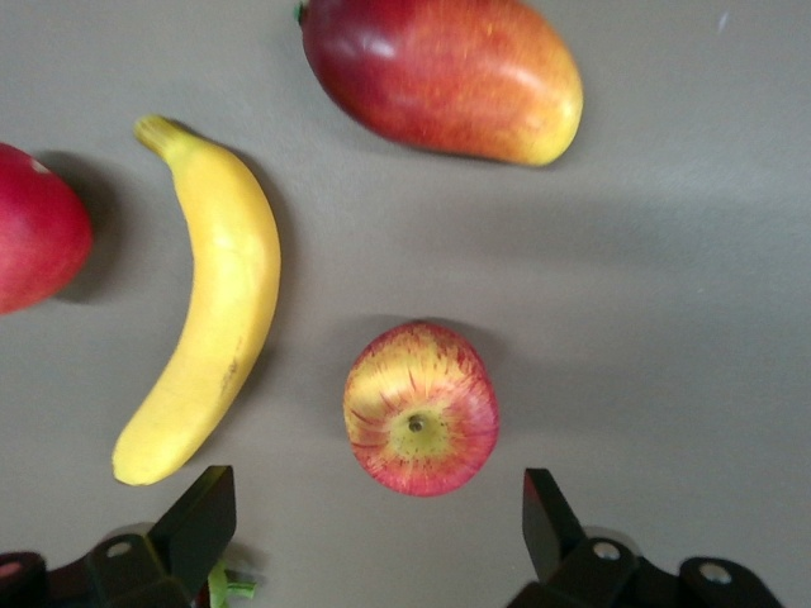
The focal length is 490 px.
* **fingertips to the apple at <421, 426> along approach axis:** 4.2 cm
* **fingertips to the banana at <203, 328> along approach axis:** 6.6 cm
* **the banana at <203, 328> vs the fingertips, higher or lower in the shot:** higher
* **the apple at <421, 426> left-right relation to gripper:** right
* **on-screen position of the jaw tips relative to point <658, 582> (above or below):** above
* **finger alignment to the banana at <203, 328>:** left by 8.5 cm, up by 4.8 cm
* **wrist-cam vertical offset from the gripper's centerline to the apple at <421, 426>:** up by 1.0 cm
